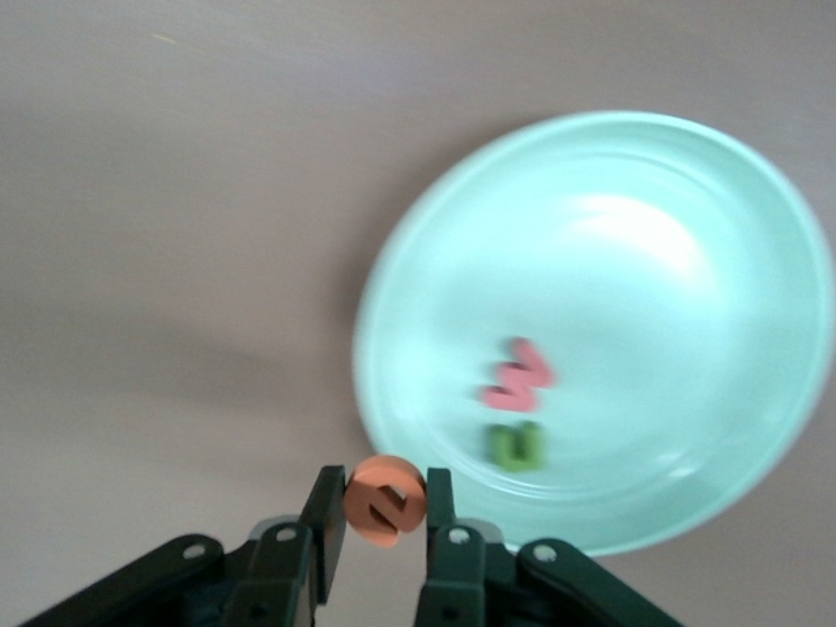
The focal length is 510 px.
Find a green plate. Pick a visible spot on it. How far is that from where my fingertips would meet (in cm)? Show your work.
Where the fingertips would meet: pixel (388, 499), depth ≈ 16.4 cm
Green plate: pixel (679, 196), depth ≈ 20.9 cm
Ahead = object depth - fingertip depth = 20.9 - 16.4 = 4.5 cm
Right of the fingertips ≈ 11.8 cm
Down from the fingertips ≈ -10.9 cm
Total distance = √(ahead² + right² + down²) = √(4.5² + 11.8² + (-10.9)²) = 16.7 cm
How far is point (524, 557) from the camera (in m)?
0.108
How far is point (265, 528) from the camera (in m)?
0.127
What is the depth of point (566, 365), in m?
0.236
